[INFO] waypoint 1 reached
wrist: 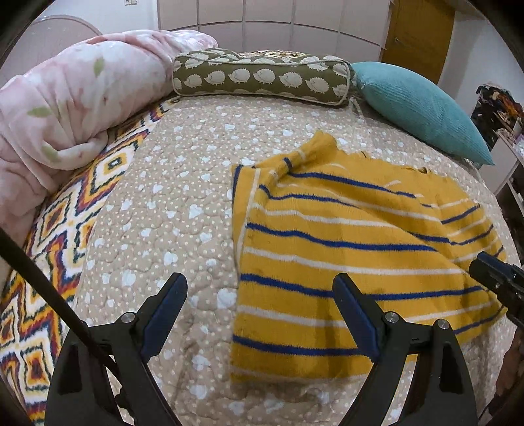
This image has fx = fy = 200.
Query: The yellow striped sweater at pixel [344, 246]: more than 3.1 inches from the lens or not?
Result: Yes.
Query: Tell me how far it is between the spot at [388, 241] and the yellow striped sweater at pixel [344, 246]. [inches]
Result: Approximately 1.6 inches.
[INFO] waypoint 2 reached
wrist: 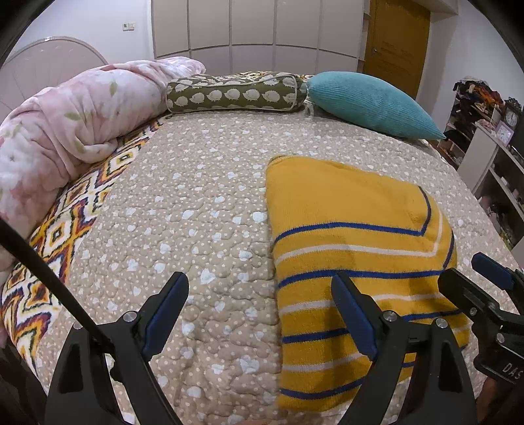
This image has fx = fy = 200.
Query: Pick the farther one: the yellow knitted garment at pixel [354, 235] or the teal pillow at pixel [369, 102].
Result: The teal pillow.
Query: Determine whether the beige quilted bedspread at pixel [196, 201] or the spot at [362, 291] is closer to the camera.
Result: The spot at [362, 291].
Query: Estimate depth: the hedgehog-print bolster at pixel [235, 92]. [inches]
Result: Approximately 18.2 inches.
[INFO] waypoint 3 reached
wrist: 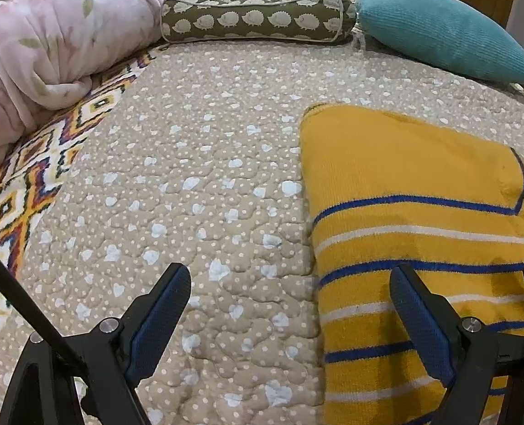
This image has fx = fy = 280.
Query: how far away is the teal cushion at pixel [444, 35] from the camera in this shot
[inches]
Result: Approximately 13.8 inches.
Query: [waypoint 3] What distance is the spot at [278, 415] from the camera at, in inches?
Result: Approximately 5.5 inches.
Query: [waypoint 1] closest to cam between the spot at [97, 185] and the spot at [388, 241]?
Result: The spot at [388, 241].
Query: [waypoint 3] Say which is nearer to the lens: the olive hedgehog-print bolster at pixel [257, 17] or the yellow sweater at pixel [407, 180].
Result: The yellow sweater.
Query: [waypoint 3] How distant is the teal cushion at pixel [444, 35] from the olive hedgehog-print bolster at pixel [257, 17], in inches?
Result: Approximately 14.1 inches.
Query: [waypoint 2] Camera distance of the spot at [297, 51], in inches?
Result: Approximately 56.0 inches.
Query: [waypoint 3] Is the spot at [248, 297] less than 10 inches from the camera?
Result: Yes.
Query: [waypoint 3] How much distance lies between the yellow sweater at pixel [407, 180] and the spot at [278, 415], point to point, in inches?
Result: Approximately 6.6 inches.
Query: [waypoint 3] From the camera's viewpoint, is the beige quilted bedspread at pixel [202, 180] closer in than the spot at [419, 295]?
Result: No.
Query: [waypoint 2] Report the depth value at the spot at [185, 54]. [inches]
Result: Approximately 56.9 inches.
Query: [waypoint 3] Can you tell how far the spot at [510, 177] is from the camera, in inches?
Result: Approximately 5.8 inches.
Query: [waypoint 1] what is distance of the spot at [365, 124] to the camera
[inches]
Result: Approximately 13.2 inches.
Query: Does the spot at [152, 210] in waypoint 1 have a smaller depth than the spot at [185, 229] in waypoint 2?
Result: Yes.
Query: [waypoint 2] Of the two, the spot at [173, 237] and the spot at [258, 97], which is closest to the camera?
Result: The spot at [173, 237].
